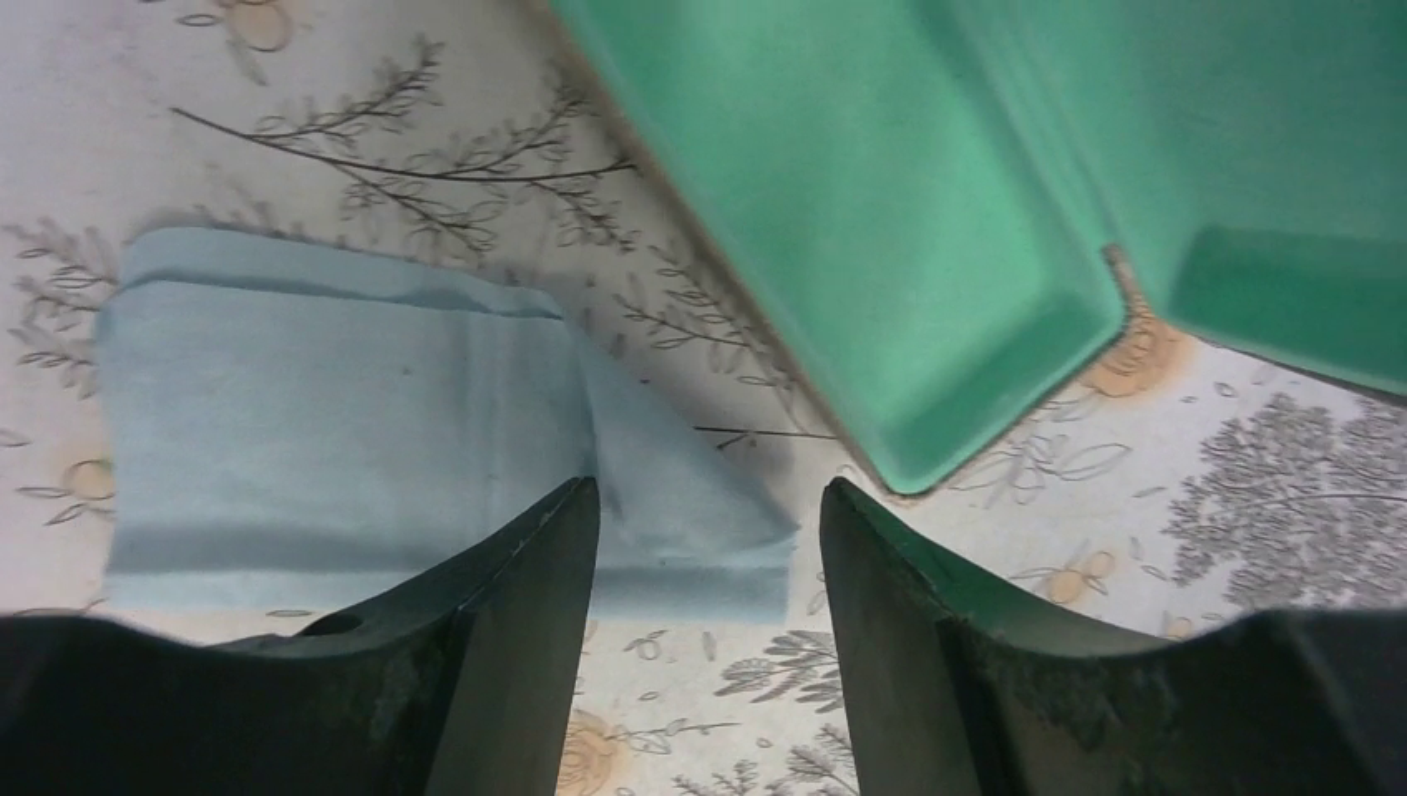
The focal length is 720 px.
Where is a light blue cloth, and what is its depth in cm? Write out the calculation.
Location: (359, 398)
Opposite edges: (108, 417), (690, 428)
Span in pixels = sqrt((690 - 108)^2 + (428 - 417)^2) = 582 px
Actual span ≈ 10.8 cm
Depth = focal length * actual span / span in pixels = 720 * 10.8 / 582 = 13.4 cm
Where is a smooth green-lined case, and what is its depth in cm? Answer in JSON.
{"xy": [911, 148], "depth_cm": 14.4}
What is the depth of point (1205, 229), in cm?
13.4
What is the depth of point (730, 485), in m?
0.159
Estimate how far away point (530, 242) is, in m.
0.135
